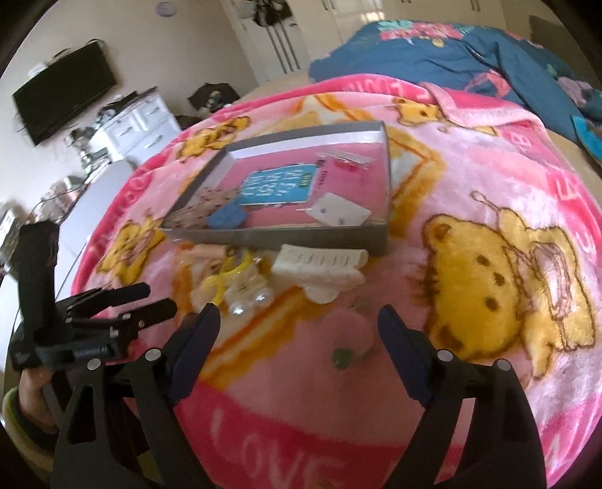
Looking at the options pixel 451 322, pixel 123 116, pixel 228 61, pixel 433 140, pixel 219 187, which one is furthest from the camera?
pixel 228 61

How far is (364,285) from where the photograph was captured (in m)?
0.19

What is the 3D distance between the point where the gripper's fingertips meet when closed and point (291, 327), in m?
0.06

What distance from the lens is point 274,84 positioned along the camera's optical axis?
1.07 m

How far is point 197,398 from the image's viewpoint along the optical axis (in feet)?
0.53

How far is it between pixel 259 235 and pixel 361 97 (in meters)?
0.42

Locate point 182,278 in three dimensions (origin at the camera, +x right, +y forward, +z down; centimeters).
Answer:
(-14.5, 26.0, 3.9)

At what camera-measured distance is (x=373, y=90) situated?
415mm

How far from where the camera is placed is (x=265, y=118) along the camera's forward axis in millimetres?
550

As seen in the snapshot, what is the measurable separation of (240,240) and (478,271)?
0.778 ft

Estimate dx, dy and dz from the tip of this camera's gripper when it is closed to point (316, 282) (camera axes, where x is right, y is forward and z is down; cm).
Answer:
(1.3, 5.6, -0.8)

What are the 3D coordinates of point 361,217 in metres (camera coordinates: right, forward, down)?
(0.062, 0.225, -0.030)

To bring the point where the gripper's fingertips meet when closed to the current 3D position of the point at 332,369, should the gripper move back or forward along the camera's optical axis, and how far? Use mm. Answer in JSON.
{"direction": "forward", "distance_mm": 21}

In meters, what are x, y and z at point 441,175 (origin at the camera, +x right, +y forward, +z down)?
(0.178, 0.240, -0.090)

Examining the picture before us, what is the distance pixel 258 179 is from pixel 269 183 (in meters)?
0.03

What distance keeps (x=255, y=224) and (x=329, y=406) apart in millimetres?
218

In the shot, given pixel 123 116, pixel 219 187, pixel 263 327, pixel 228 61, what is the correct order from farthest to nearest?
1. pixel 228 61
2. pixel 123 116
3. pixel 219 187
4. pixel 263 327

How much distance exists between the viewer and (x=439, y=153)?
26.5cm

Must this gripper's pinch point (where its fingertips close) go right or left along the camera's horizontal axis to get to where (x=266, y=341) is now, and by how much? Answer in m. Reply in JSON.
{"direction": "left", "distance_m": 0.029}

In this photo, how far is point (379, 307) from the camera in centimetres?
17.3

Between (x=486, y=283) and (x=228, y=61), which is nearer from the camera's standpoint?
(x=486, y=283)

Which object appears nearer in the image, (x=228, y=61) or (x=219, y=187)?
(x=219, y=187)

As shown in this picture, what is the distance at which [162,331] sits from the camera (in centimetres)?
21.6

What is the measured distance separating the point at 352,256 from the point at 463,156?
0.790ft

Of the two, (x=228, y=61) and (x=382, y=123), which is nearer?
(x=382, y=123)

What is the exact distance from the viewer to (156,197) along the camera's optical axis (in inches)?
17.73

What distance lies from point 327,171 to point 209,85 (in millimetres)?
2303
